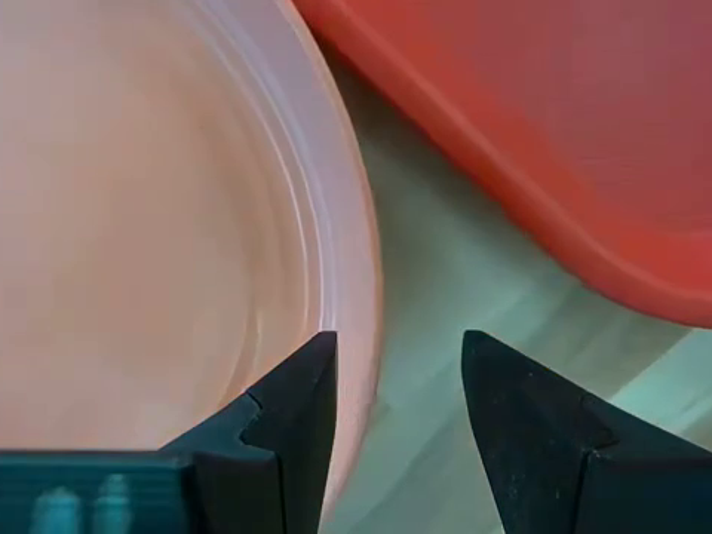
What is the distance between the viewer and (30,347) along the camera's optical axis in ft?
0.503

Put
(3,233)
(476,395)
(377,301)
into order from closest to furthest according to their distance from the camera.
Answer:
(476,395) < (377,301) < (3,233)

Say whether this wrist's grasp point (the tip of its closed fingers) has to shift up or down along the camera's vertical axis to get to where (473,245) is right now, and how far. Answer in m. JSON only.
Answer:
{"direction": "up", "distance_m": 0.026}

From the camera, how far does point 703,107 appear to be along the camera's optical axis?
12.6 centimetres

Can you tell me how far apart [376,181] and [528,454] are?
3.42 inches

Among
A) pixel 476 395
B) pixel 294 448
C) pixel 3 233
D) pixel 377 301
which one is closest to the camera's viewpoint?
pixel 294 448

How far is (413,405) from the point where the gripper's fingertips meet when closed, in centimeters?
5.1

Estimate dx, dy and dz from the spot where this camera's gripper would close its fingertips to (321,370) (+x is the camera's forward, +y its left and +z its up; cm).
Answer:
(-2.7, 1.8, 0.2)

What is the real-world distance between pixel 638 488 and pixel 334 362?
5.3 cm

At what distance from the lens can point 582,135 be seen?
13.0 centimetres

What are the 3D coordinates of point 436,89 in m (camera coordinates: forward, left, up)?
(0.113, -0.019, 0.042)

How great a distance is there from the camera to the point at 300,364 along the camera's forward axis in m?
0.085

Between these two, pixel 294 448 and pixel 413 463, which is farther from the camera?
pixel 413 463

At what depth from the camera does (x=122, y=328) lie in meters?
0.150

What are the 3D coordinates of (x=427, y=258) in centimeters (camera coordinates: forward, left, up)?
(14.3, -2.1, 0.2)

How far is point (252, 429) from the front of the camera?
0.062 m

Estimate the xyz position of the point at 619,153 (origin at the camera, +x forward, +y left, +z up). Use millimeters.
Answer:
(130, -72, 31)

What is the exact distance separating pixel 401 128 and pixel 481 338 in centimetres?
6.6

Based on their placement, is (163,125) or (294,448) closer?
(294,448)

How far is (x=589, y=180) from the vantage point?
13.2cm

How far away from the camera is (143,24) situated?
12.8cm

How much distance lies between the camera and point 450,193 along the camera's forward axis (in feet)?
0.453

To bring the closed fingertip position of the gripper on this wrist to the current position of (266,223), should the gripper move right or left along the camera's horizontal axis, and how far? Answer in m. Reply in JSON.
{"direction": "left", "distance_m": 0.037}

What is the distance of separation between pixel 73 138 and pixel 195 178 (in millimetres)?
37

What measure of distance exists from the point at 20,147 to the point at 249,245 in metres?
0.073

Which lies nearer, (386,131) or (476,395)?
(476,395)

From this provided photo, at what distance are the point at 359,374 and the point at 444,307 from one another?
0.127 feet
